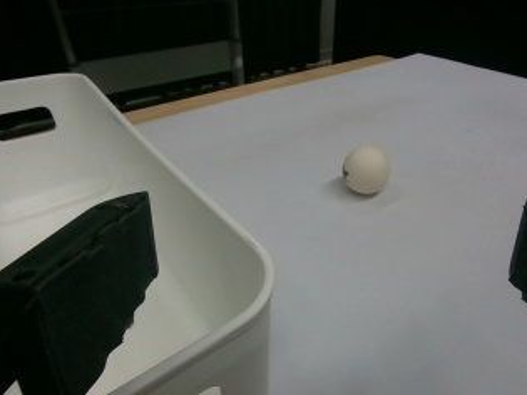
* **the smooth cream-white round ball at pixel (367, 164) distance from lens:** 12 inches
